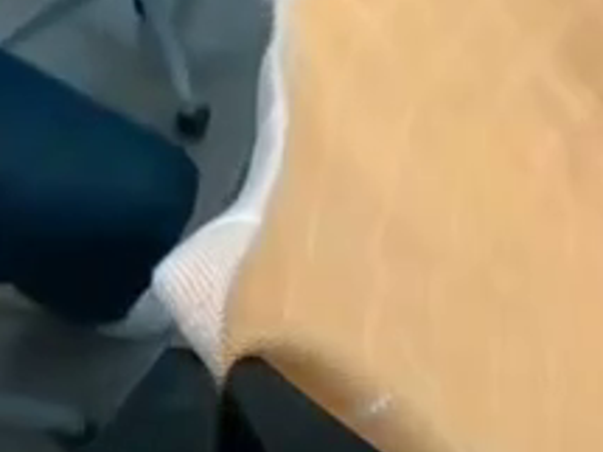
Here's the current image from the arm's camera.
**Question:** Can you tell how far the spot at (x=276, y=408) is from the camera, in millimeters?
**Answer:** 88 mm

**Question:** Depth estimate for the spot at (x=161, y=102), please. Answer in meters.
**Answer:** 1.549 m

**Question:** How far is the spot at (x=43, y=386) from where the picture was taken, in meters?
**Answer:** 1.231 m

